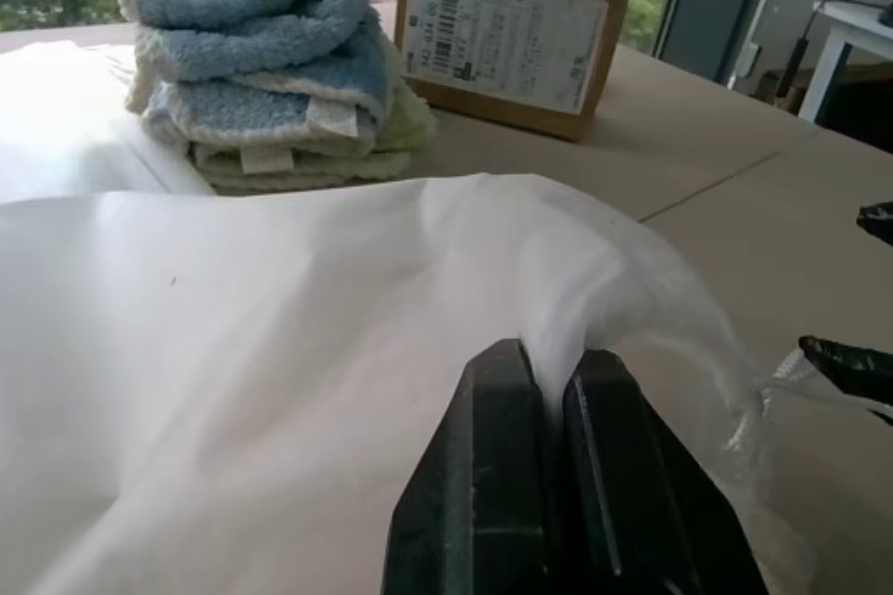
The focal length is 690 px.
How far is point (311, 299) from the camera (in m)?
0.12
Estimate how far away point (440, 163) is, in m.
0.40
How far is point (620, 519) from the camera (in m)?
0.06
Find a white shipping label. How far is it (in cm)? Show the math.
Position in the image: (494, 35)
Edges: (406, 15), (593, 59)
Apparent span = sqrt((593 - 406)^2 + (59 - 15)^2) = 192 px
Real span: about 12.1 cm
Depth = focal length * real span / apparent span = 690 * 12.1 / 192 = 43.5 cm
